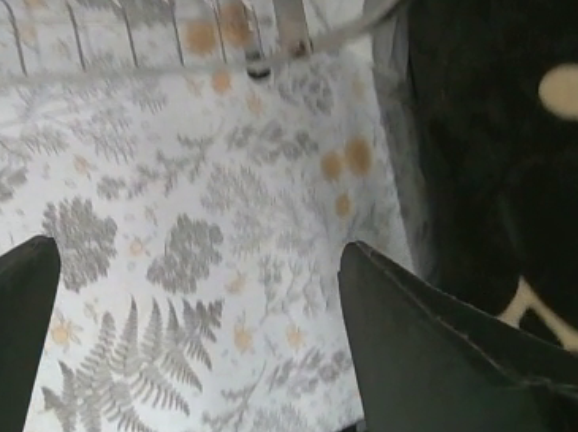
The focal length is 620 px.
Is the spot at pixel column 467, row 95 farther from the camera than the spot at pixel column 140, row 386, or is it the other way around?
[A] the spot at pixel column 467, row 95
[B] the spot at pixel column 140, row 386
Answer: [A]
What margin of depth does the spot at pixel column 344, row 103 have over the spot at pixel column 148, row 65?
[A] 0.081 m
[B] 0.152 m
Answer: [B]
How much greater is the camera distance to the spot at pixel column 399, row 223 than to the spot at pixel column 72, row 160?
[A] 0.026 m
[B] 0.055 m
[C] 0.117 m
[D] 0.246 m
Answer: [D]
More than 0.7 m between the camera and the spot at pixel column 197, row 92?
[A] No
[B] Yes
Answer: [A]
